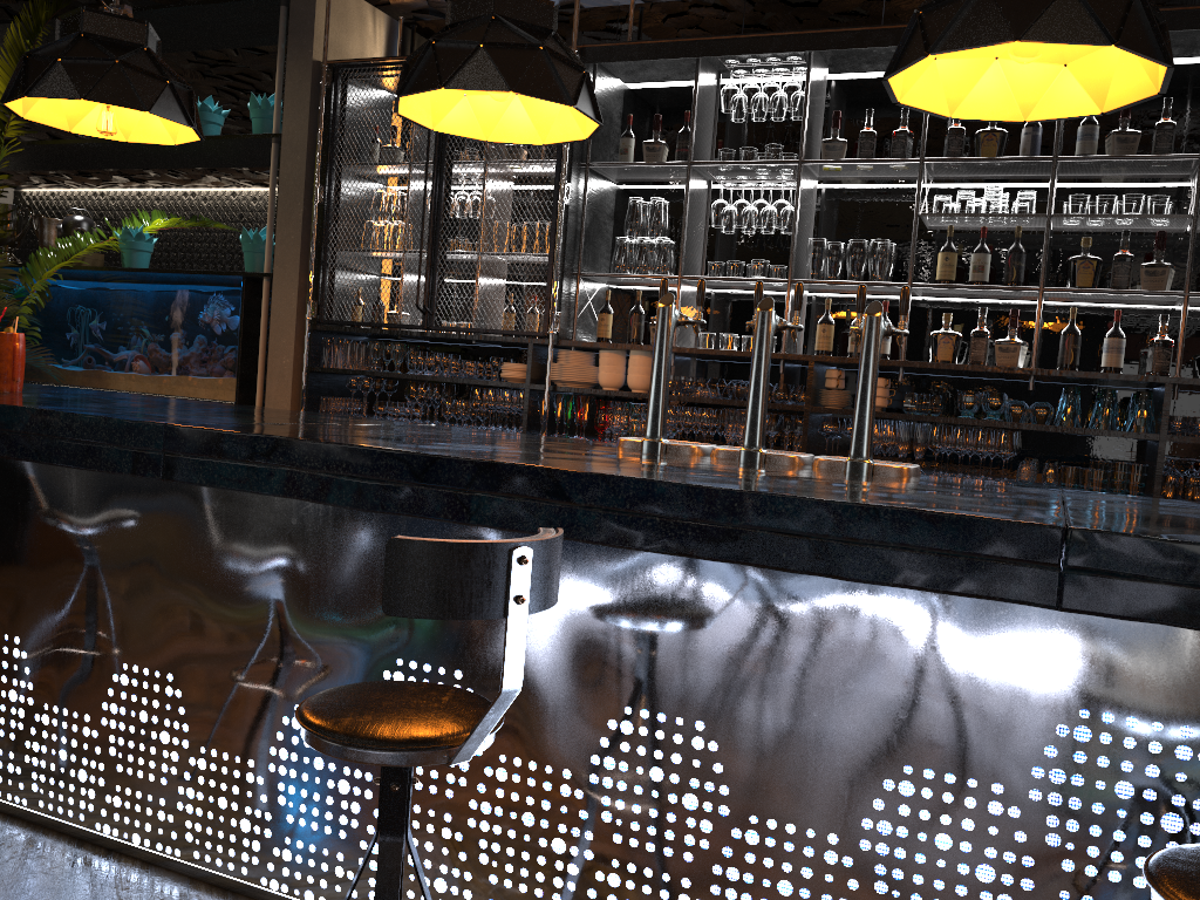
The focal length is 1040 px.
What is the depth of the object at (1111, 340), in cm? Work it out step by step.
Edge pixels: (1117, 308), (1111, 372)
Actual size ≈ 28.3 cm
Size in the image = sqrt((1117 - 1111)^2 + (372 - 308)^2) = 64 px
Distance from the camera = focal length * actual size / size in the image = 1040 * 28.3 / 64 = 459.9 cm
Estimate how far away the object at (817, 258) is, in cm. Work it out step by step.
Edge pixels: (818, 237), (818, 279)
Actual size ≈ 20.6 cm
Size in the image = 279 - 237 = 42 px
Distance from the camera = focal length * actual size / size in the image = 1040 * 20.6 / 42 = 510.1 cm
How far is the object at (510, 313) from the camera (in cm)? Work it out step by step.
Edge pixels: (509, 295), (509, 332)
Actual size ≈ 20.9 cm
Size in the image = 332 - 295 = 37 px
Distance from the camera = focal length * actual size / size in the image = 1040 * 20.9 / 37 = 587.5 cm
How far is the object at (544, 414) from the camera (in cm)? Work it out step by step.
Edge pixels: (550, 394), (541, 434)
Actual size ≈ 21.9 cm
Size in the image = sqrt((550 - 541)^2 + (434 - 394)^2) = 41 px
Distance from the camera = focal length * actual size / size in the image = 1040 * 21.9 / 41 = 555.5 cm
